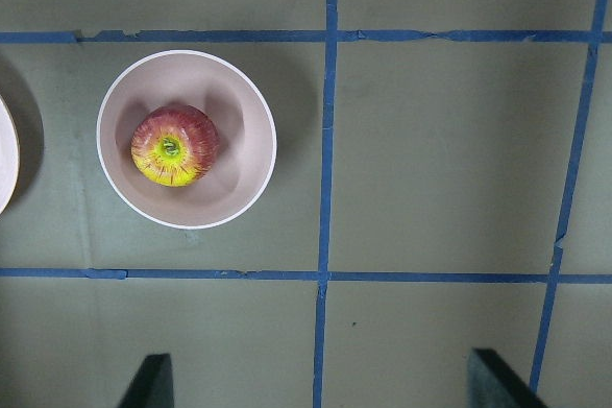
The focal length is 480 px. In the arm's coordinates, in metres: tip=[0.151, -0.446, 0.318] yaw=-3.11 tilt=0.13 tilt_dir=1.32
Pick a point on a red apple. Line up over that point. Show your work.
Red apple: pixel (175, 143)
Spot straight below the gripper: (305, 175)
Offset right in the picture: about -0.109 m
Offset up in the picture: about 0.042 m
Picture right, in the arm's axes = (cos(yaw), sin(yaw)) = (cos(-3.11), sin(-3.11)) = (-1.000, -0.032)
Picture up, in the arm's axes = (-sin(yaw), cos(yaw)) = (0.032, -1.000)
Move = offset right * picture right + offset up * picture up = -0.109 * (-1.000, -0.032) + 0.042 * (0.032, -1.000) = (0.110, -0.039) m
Goal = tip + move = (0.151, -0.446) + (0.110, -0.039) = (0.261, -0.485) m
Length of the move = sqrt(0.110^2 + (-0.039)^2) = 0.117 m
Lined up already (within 0.02 m)? 0.117 >= 0.02, so no
